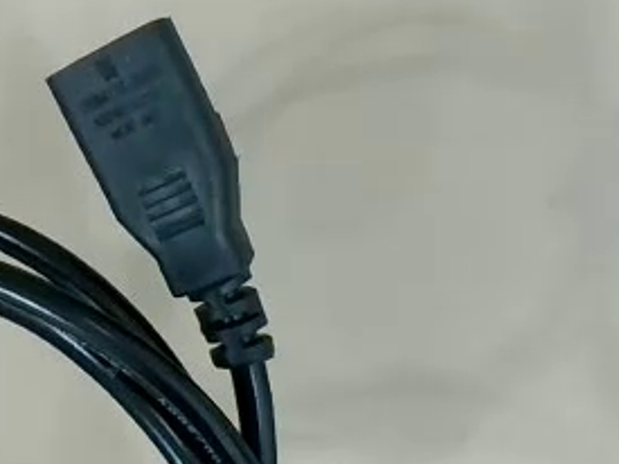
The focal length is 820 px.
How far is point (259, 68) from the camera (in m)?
0.284
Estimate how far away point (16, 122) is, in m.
0.295
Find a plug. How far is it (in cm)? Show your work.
Location: (142, 118)
Opposite edges: (109, 200), (227, 138)
Apparent size = √((227 - 109)² + (200 - 138)²) = 133 px
True size ≈ 2.2 cm
Depth = focal length × true size / apparent size = 820 × 2.2 / 133 = 13.6 cm
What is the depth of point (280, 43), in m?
0.281
